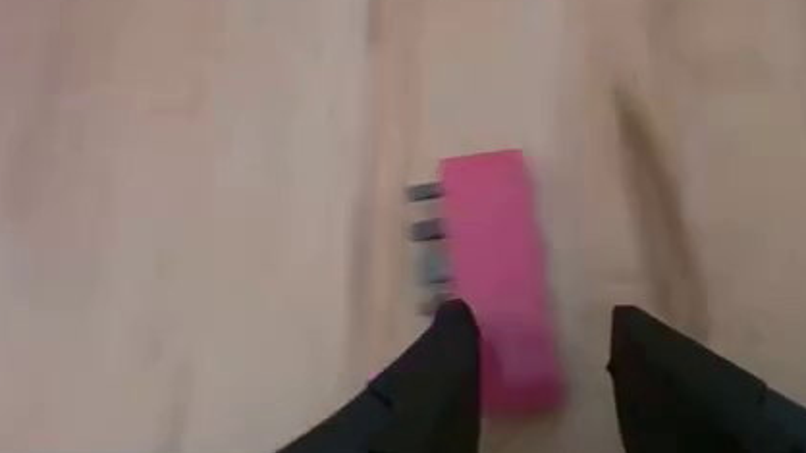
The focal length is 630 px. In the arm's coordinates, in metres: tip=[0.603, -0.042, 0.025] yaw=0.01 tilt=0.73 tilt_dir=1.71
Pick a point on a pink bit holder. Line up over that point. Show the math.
Pink bit holder: at (511, 272)
Where the gripper would land: (555, 348)
Offset right in the image ≈ -0.008 m
Offset up in the image ≈ 0.014 m
Image right, in the arm's axes = (cos(yaw), sin(yaw)) = (cos(0.01), sin(0.01)) = (1.000, 0.010)
Image up, in the arm's axes = (-sin(yaw), cos(yaw)) = (-0.010, 1.000)
Move = offset right × image right + offset up × image up = -0.008 × (1.000, 0.010) + 0.014 × (-0.010, 1.000) = (-0.008, 0.014) m
Target = tip + move = (0.603, -0.042) + (-0.008, 0.014) = (0.595, -0.028) m
Distance to move = √((-0.008)² + 0.014²) = 0.016 m
Lined up already (within 0.02 m)? 0.016 < 0.02, so yes
